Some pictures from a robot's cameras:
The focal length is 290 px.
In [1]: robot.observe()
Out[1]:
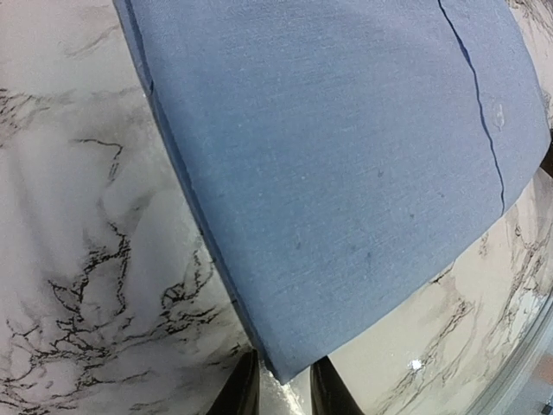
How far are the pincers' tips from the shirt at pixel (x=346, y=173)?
7.2 cm
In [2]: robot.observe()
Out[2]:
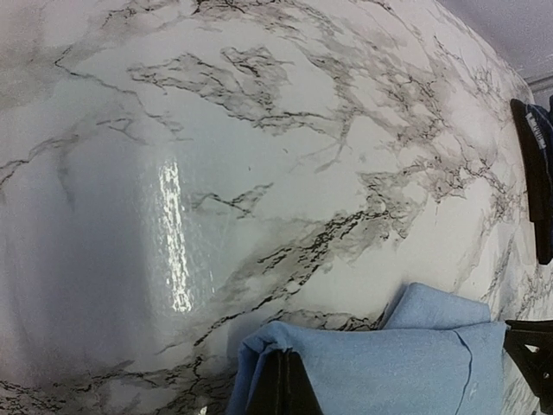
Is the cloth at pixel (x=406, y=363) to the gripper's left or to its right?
Right
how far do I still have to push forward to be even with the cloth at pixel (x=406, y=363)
2.8 cm
